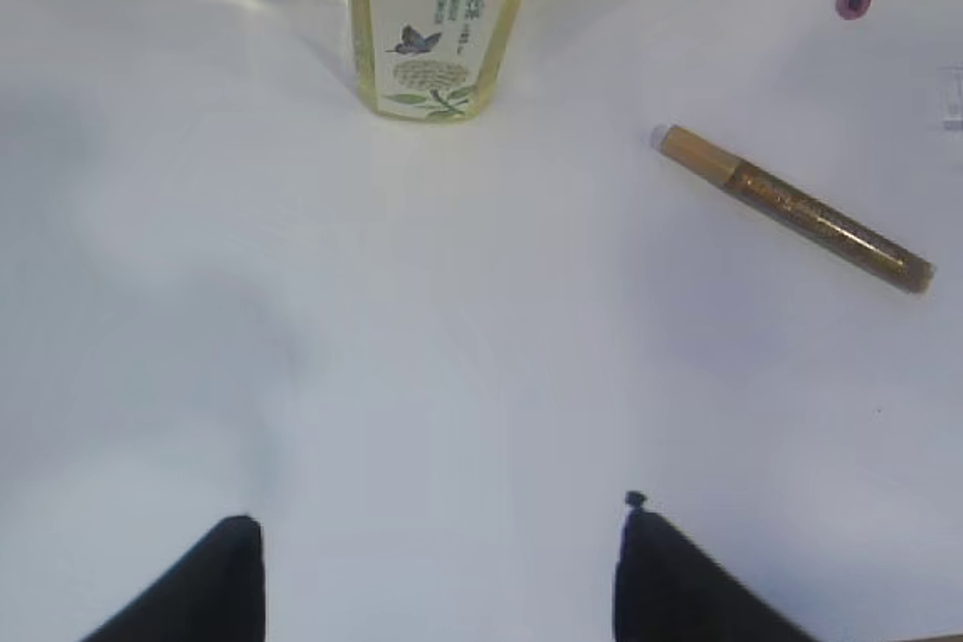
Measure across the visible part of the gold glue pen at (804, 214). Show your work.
Actual size ~ 13.4 cm
Endpoints: (654, 131), (929, 284)
Apparent size = sqrt((929 - 654)**2 + (284 - 131)**2) = 315 px
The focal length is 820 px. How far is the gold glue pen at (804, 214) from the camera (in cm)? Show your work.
Depth = focal length * actual size / apparent size = 820 * 13.4 / 315 = 34.9 cm
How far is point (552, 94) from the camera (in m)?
0.368
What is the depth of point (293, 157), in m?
0.358
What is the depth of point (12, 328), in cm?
34.3
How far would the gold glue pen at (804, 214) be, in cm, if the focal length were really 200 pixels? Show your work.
Depth = focal length * actual size / apparent size = 200 * 13.4 / 315 = 8.5 cm
